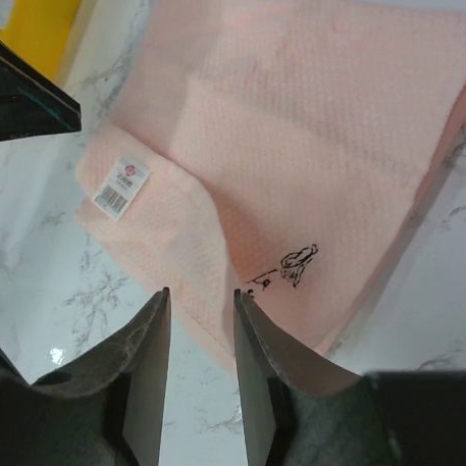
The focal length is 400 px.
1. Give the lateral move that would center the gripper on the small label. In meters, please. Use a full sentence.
To be in line with the small label, the fingertips should slide 0.057 metres to the left.
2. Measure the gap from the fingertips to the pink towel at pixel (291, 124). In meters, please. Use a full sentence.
Distance from the claw tips to the pink towel is estimated at 0.160 metres.
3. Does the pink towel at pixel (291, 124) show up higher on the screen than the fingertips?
Yes.
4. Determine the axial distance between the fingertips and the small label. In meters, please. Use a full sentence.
Moving straight along its axis, the tool tip reaches the level of the small label after 0.168 metres.
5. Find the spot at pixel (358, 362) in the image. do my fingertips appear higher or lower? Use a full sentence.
In the image, the fingertips appear higher than the spot at pixel (358, 362).
